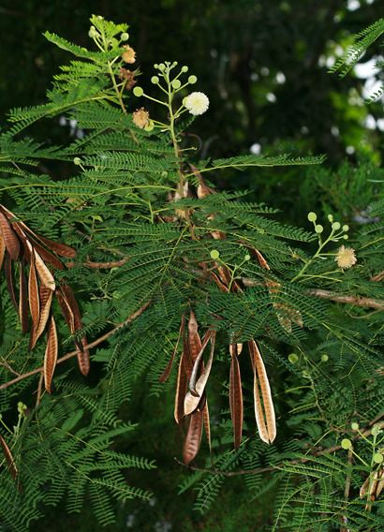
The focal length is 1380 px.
[INFO] range to the flat seed pod located at (266,396): 1.60m
[INFO] camera range to the dried seed pod located at (235,396): 1.60m
[INFO] estimated depth of the spot at pixel (211,271): 1.68m
[INFO] which nearer the spot at pixel (63,392) or the spot at pixel (191,389): the spot at pixel (191,389)
[INFO] distance camera to the spot at pixel (199,403): 1.62m
[INFO] 3D distance between the dried seed pod located at (235,396) and the flat seed pod located at (266,396): 0.04m
